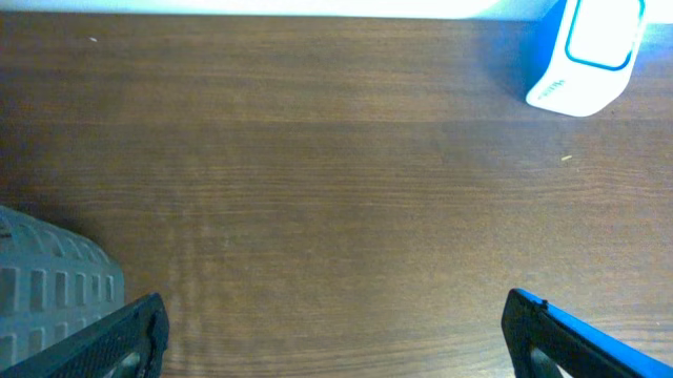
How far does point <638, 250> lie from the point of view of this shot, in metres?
The picture puts point <638, 250> at a depth of 0.390 meters.

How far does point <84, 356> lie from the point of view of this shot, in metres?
The picture puts point <84, 356> at a depth of 0.065 meters.

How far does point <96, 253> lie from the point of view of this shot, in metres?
The picture puts point <96, 253> at a depth of 0.309 meters.

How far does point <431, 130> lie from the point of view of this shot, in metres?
The picture puts point <431, 130> at a depth of 0.409 meters.

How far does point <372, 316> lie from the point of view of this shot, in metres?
The picture puts point <372, 316> at a depth of 0.351 meters.

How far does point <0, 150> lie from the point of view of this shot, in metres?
The picture puts point <0, 150> at a depth of 0.366 meters.

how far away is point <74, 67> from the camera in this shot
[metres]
The distance from the camera to point <74, 67> comes out to 0.397 meters.

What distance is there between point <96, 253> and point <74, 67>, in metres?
The estimated distance from point <74, 67> to point <96, 253> is 0.238 meters.

